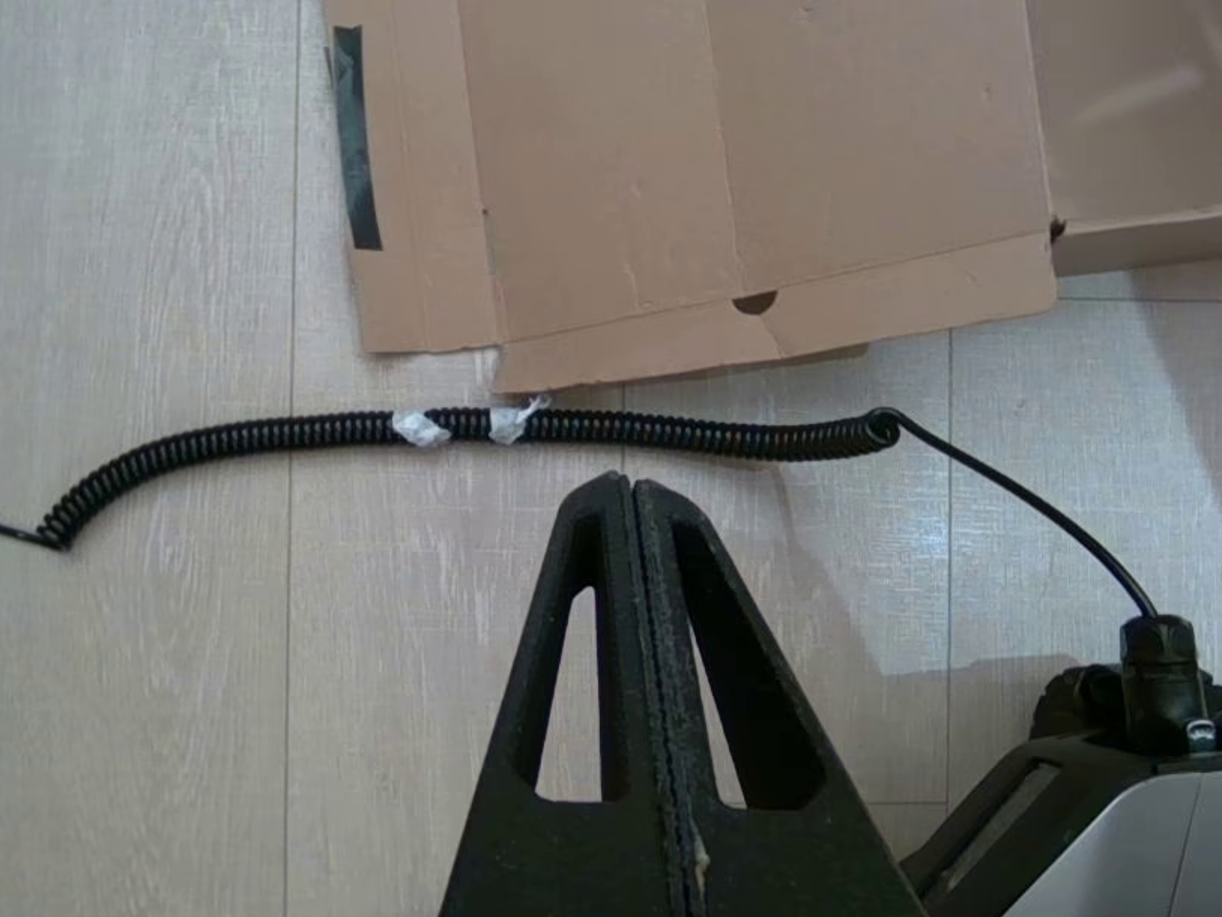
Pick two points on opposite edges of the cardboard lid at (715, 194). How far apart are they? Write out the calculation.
Actual size ≈ 39.4 cm
Edges: (347, 194), (1046, 194)
Size in the image = 1046 - 347 = 699 px
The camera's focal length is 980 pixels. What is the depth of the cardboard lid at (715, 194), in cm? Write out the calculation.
Depth = focal length * actual size / size in the image = 980 * 39.4 / 699 = 55.2 cm
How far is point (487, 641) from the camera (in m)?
0.608
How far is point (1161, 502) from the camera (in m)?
0.609
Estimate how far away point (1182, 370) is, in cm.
61.0
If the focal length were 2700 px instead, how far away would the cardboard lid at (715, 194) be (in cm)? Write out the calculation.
Depth = focal length * actual size / size in the image = 2700 * 39.4 / 699 = 152.2 cm
